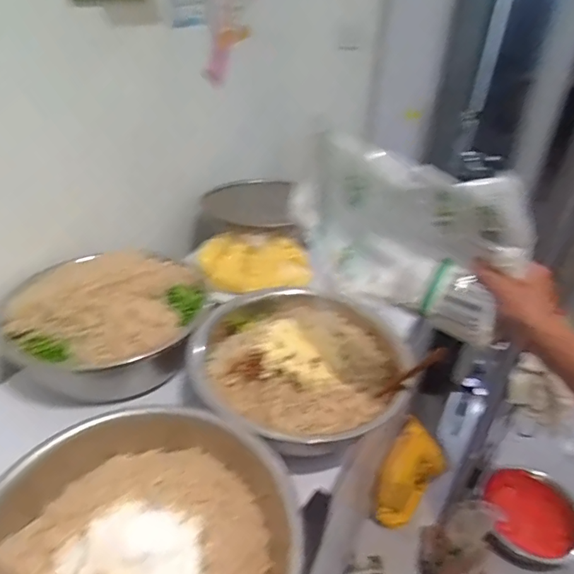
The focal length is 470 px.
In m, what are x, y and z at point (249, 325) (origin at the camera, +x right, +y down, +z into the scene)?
(-0.073, 0.075, 0.925)

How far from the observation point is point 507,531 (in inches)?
61.40

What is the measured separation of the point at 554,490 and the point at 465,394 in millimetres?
538

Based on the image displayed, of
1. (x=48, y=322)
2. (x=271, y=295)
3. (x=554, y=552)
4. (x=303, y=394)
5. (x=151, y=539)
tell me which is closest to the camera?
(x=151, y=539)

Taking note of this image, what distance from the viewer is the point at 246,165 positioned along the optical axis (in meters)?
1.655

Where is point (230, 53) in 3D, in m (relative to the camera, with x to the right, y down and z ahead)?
(-0.166, -0.688, 1.394)

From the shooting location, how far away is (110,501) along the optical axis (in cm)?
63.6

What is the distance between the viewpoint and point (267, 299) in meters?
0.987

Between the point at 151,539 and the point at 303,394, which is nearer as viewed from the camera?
the point at 151,539

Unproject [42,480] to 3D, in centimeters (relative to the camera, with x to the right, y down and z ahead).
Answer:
(-35.5, 28.1, 68.7)

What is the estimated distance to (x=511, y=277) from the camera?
557 millimetres

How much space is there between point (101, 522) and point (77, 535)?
3.6 centimetres

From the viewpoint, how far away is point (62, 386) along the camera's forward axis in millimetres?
829

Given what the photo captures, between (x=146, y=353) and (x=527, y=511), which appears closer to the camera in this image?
(x=146, y=353)

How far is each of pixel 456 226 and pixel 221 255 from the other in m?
0.766

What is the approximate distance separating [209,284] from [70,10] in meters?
0.652

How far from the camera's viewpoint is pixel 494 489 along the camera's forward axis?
1.584 m

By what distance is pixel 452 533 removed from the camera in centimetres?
135.1

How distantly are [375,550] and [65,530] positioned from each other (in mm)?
1142

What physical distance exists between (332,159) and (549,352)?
1.166 feet

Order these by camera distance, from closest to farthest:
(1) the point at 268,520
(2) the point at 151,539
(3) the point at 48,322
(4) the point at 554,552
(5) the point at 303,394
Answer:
(2) the point at 151,539
(1) the point at 268,520
(5) the point at 303,394
(3) the point at 48,322
(4) the point at 554,552

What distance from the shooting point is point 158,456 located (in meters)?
0.697
